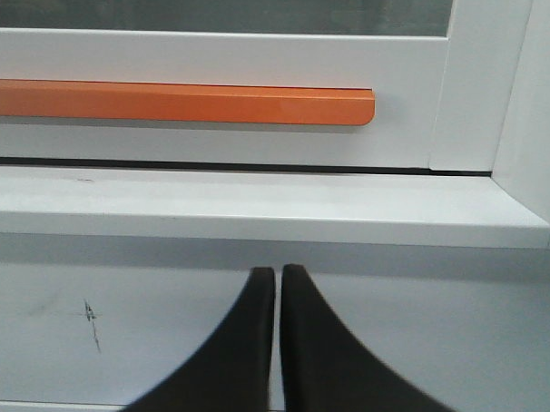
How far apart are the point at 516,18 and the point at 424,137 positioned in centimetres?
10.3

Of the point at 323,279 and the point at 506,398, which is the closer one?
the point at 323,279

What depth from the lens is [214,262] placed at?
35.4cm

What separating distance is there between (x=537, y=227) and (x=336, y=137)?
0.517ft

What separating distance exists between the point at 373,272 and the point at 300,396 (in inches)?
11.62

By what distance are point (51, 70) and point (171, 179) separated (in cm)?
11.9

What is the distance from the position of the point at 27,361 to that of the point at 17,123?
21.1 cm

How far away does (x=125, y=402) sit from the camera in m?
0.430

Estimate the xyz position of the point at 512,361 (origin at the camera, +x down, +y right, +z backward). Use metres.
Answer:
(0.135, 0.206, -0.397)

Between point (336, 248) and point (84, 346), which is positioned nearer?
point (336, 248)

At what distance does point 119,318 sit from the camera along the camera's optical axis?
383 mm

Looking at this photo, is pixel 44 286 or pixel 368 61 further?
pixel 44 286

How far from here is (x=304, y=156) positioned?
36.6 cm

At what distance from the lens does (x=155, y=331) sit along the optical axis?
389mm

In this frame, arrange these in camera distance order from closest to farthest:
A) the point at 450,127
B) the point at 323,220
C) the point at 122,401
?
the point at 323,220, the point at 450,127, the point at 122,401

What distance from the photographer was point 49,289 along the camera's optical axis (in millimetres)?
369

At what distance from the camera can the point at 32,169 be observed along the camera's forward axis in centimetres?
36.4

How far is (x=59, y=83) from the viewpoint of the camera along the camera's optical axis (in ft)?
1.089

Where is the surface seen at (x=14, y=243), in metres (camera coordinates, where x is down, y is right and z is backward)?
(0.029, -0.199, -0.347)

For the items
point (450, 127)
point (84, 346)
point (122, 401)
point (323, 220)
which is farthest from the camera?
point (122, 401)

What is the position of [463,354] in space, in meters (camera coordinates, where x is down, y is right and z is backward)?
(0.128, 0.162, -0.393)

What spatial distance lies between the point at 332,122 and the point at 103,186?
0.182 metres

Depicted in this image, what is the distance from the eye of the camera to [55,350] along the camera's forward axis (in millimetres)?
400
